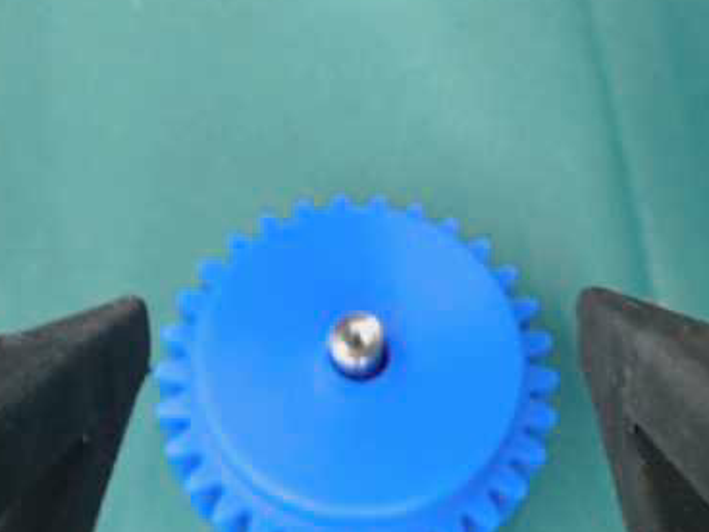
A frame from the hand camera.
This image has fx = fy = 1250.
**Question:** How far from the camera would you say the gear at (355,394) is? Reply in plain English.
**Answer:** The distance from the camera to the gear at (355,394) is 27.0 cm.

**Question:** Estimate the true distance between the spot at (351,340) and the gear at (355,394). Reply in plain English.
**Answer:** The gear at (355,394) lies at a distance from the spot at (351,340) of about 1.2 cm.

**Question:** Next, the distance between the spot at (688,509) and the spot at (66,349). Reply in plain English.
**Answer:** The distance separating the spot at (688,509) and the spot at (66,349) is roughly 6.6 cm.

**Question:** i need the depth for the spot at (66,349)
Reply in plain English.
**Answer:** The range from the camera to the spot at (66,349) is 12.6 cm.

**Question:** Is the spot at (291,209) out past 14 cm from the camera? Answer yes or no.
**Answer:** yes

**Question:** In this picture, how far from the camera is the spot at (226,20)? Reply in plain English.
**Answer:** The distance from the camera to the spot at (226,20) is 34.9 cm.

**Question:** Compared to the spot at (688,509), how much farther from the lens is the spot at (351,340)? Reply in plain English.
**Answer:** The spot at (351,340) is more remote from the camera than the spot at (688,509) by 14.0 cm.

**Question:** What distance separates the spot at (291,209) from the spot at (226,20)? Reply in plain English.
**Answer:** In the real scene, the spot at (291,209) and the spot at (226,20) are separated by 6.1 cm, point to point.

